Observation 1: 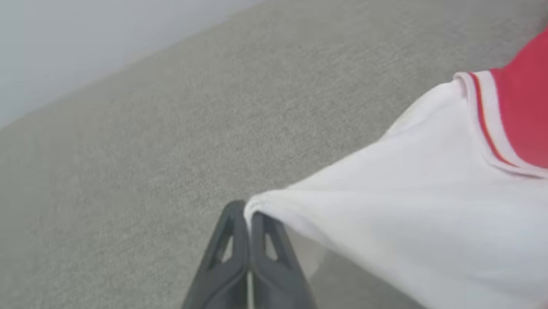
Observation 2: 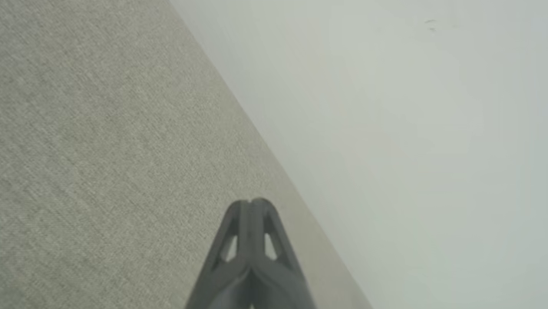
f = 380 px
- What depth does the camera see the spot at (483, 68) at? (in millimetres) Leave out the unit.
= 578
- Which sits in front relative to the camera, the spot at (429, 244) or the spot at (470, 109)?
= spot at (470, 109)
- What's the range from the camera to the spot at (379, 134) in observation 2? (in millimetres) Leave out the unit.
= 649
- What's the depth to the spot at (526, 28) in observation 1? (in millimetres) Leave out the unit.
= 265
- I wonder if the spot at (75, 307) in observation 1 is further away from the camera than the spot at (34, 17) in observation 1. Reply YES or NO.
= NO
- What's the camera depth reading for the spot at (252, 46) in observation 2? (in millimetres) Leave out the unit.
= 612
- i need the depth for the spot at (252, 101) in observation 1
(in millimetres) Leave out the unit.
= 291
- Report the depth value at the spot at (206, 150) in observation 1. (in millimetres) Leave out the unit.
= 269
